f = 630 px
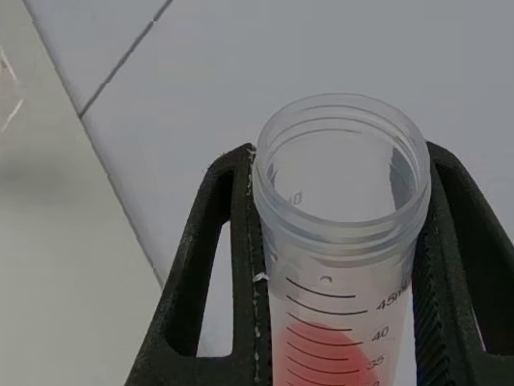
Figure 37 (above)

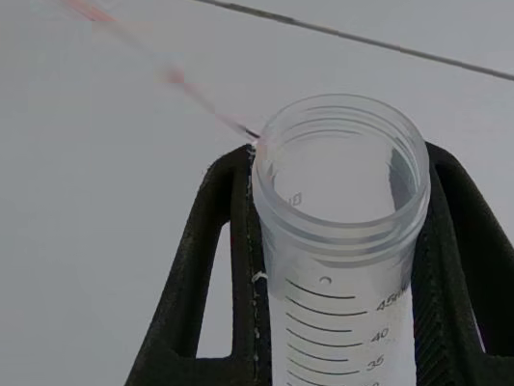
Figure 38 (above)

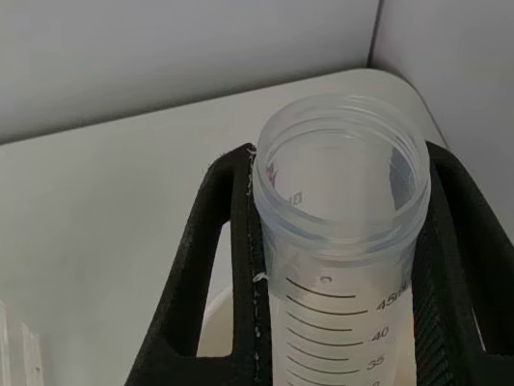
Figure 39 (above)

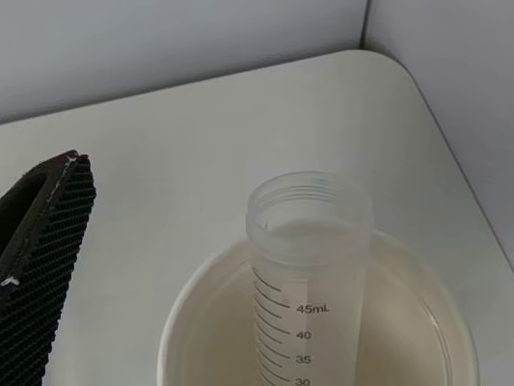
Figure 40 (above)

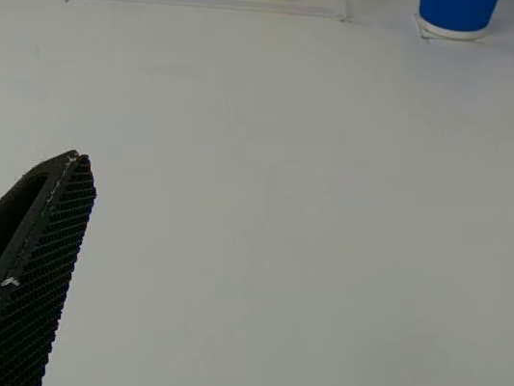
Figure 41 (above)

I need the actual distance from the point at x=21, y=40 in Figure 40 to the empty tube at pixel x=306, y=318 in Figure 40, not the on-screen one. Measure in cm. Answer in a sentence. The direct distance between the point at x=21, y=40 in Figure 40 and the empty tube at pixel x=306, y=318 in Figure 40 works out to 19.4 cm.
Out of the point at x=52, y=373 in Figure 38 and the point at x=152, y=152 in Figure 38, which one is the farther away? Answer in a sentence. Ranking the point at x=52, y=373 in Figure 38 and the point at x=152, y=152 in Figure 38 by depth, the farther comes out as the point at x=152, y=152 in Figure 38.
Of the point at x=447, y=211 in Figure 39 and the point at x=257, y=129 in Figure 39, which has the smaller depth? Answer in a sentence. The point at x=447, y=211 in Figure 39 and the point at x=257, y=129 in Figure 39 differ in depth, and the closer of them is the point at x=447, y=211 in Figure 39.
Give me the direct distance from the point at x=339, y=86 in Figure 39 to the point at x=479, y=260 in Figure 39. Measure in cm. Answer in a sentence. The distance separating the point at x=339, y=86 in Figure 39 and the point at x=479, y=260 in Figure 39 is roughly 23.4 cm.
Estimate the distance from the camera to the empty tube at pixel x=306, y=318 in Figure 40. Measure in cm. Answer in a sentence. The empty tube at pixel x=306, y=318 in Figure 40 sits 16.4 cm from the camera.
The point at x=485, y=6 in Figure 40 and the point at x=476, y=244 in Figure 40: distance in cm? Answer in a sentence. Between the point at x=485, y=6 in Figure 40 and the point at x=476, y=244 in Figure 40, the distance is 9.9 cm.
